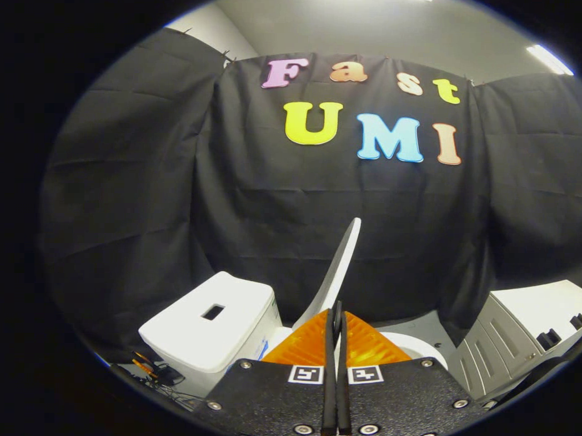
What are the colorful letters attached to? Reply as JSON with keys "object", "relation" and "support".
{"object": "colorful letters", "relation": "on", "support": "black curtain"}

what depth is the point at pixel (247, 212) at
106.9 centimetres.

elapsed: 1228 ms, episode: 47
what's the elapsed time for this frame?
1228 ms

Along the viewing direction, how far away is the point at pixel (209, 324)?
33.2 centimetres.

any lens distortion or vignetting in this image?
Yes, strong fisheye distortion with black corners

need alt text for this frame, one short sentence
Fisheye view from a gripper facing a black curtain with colorful letters reading "Fast UMI".

